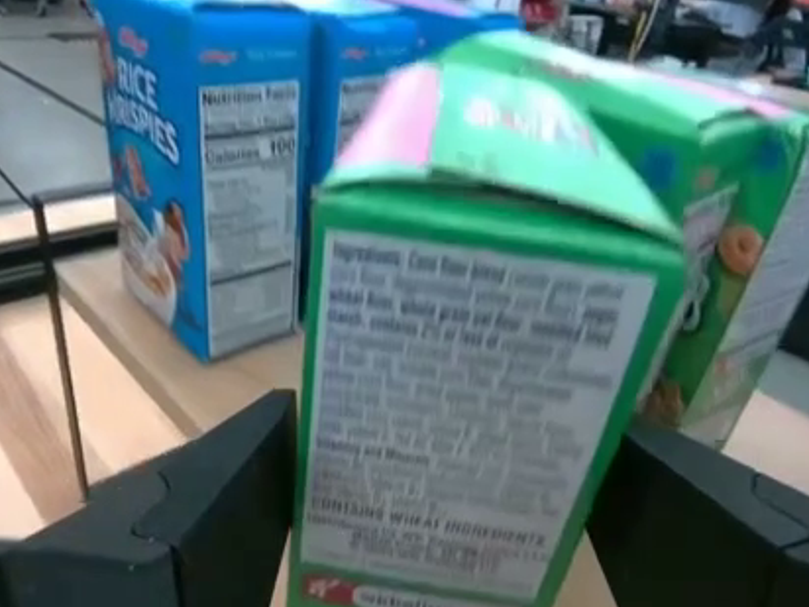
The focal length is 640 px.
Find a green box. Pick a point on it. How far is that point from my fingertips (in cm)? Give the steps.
Where the fingertips would meet: pixel (438, 420), depth ~ 10.9 cm
Green box: pixel (478, 348), depth ~ 8.3 cm
Forward = object depth - fingertip depth = 8.3 - 10.9 = -2.6 cm
Right of the fingertips ~ 0.3 cm
Down from the fingertips ~ -1.4 cm
Straight-line distance = sqrt(forward**2 + right**2 + down**2) = sqrt((-2.6)**2 + 0.3**2 + (-1.4)**2) = 3.0 cm
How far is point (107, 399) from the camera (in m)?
0.440
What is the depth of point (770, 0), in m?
2.567
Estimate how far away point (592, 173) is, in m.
0.087
